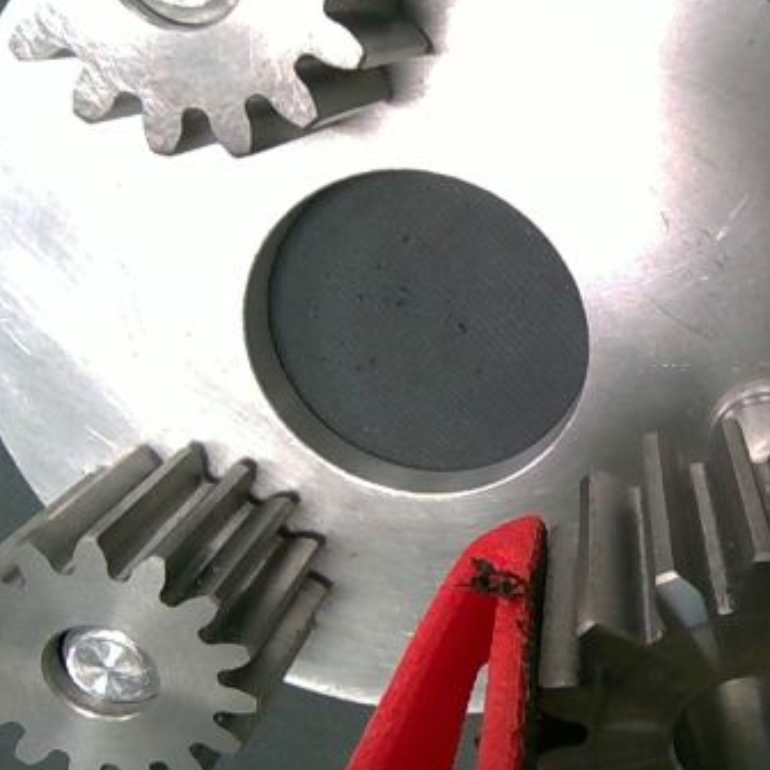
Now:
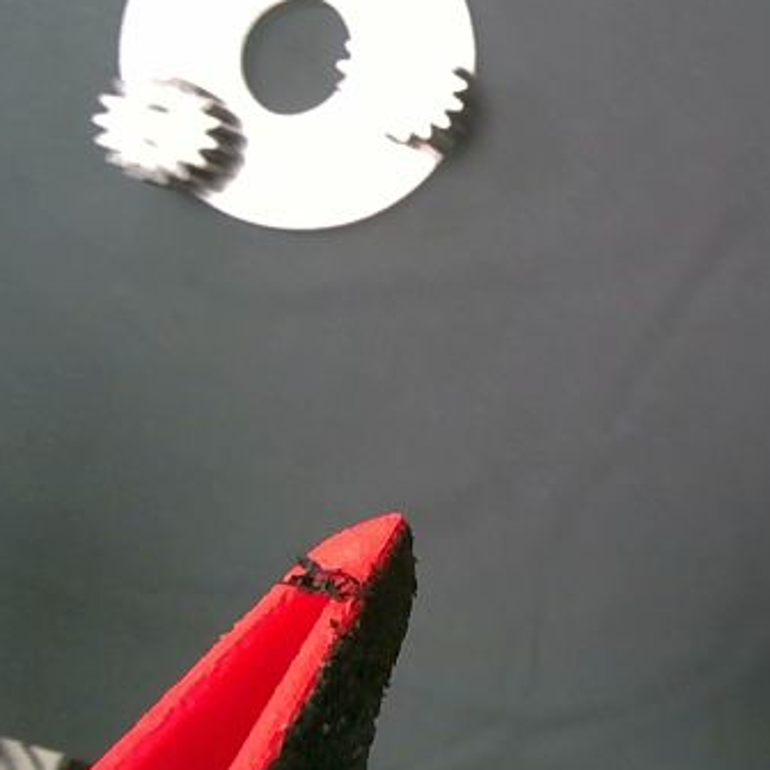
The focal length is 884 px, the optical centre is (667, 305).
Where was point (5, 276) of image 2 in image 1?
out of view
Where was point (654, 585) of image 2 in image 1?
out of view
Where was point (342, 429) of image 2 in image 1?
out of view
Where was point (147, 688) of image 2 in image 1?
out of view
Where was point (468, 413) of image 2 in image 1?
out of view
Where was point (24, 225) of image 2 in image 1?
out of view
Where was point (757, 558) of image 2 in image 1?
out of view
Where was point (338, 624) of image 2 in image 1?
on the gripper
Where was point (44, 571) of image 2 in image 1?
out of view
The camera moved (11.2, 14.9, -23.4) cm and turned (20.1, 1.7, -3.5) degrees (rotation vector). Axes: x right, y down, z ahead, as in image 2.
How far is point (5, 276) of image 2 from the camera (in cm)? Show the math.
Same point in image 1: out of view, so can't triangulate
Estimated depth ≈ 34.9 cm
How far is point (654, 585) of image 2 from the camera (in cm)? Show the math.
Same point in image 1: out of view, so can't triangulate
Estimated depth ≈ 34.5 cm
